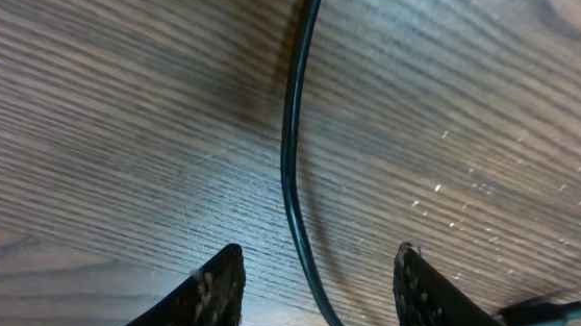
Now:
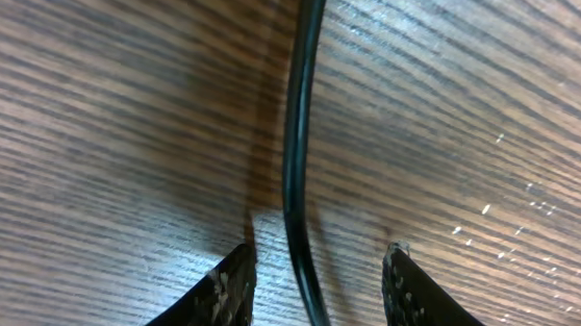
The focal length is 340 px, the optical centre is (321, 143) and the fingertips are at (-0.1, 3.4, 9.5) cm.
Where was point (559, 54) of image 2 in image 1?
[487, 73]
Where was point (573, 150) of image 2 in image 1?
[504, 144]
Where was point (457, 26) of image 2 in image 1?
[409, 53]
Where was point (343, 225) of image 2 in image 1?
[328, 196]
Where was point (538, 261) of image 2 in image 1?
[482, 231]
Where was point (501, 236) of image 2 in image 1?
[450, 210]
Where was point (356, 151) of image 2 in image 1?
[336, 141]
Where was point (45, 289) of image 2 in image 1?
[117, 234]
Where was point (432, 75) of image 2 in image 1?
[391, 87]
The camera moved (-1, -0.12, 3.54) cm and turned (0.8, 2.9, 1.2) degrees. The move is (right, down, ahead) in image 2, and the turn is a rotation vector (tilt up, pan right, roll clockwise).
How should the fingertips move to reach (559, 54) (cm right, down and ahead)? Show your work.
In image 1: (487, 73)
Lens distortion: small
Corrected for the turn = (487, 73) rotated by (-0.8, -2.9, -1.2) degrees = (464, 76)
Parallax in x = 464 - 559 = -95 px
Pixels from centre = 464 - 321 = 143 px
Depth = (focal length * move right - pixels from centre * move ahead) / parallax = (340 * (-1) - 143 * 3.54) / (-95) = (-340 - 506.22) / (-95) = -846.22 / (-95) = 8.9 cm
Right of the camera = (x - centre x) * depth / focal length = (559 - 321) * 8.9 / 340 = 6.2 cm
Down from the camera = (y - centre y) * depth / focal length = (54 - 143) * 8.9 / 340 = -2.3 cm
From the fingertips = (right, down, depth) - fingertips = (6.2, -2.3, 8.9) - (-0.1, 3.4, 9.5) = (6.3, -5.7, -0.6) cm
Between the fingers? no
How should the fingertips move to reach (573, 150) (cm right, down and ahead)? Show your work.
In image 1: (504, 144)
Lens distortion: small
Corrected for the turn = (504, 144) rotated by (-0.8, -2.9, -1.2) degrees = (482, 145)
Parallax in x = 482 - 573 = -91 px
Pixels from centre = 482 - 321 = 161 px
Depth = (focal length * move right - pixels from centre * move ahead) / parallax = (340 * (-1) - 161 * 3.54) / (-91) = (-340 - 569.94) / (-91) = -909.94 / (-91) = 10.0 cm
Right of the camera = (x - centre x) * depth / focal length = (573 - 321) * 10.0 / 340 = 7.4 cm
Down from the camera = (y - centre y) * depth / focal length = (150 - 143) * 10.0 / 340 = 0.2 cm
From the fingertips = (right, down, depth) - fingertips = (7.4, 0.2, 10.0) - (-0.1, 3.4, 9.5) = (7.5, -3.2, 0.5) cm
Between the fingers? no
